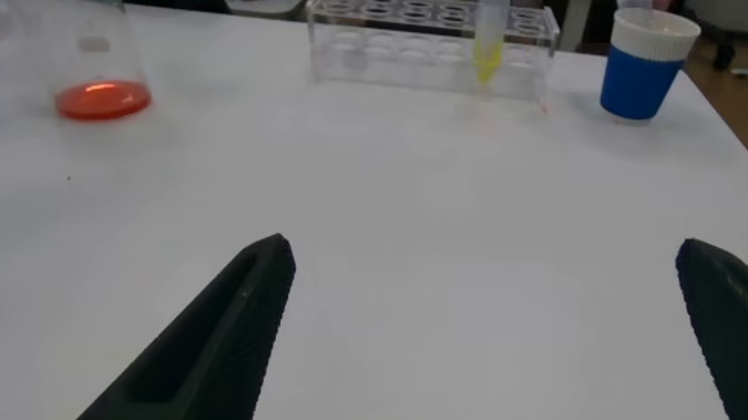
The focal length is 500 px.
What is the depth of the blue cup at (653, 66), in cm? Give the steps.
True size ≈ 6.4 cm
Opposite edges: (609, 59), (678, 71)
Apparent size = √((678 − 609)² + (71 − 59)²) = 70 px
Depth = focal length × true size ÷ apparent size = 500 × 6.4 ÷ 70 = 45.7 cm
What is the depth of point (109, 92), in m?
0.405
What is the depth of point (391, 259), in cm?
32.4
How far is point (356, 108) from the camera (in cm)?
47.4
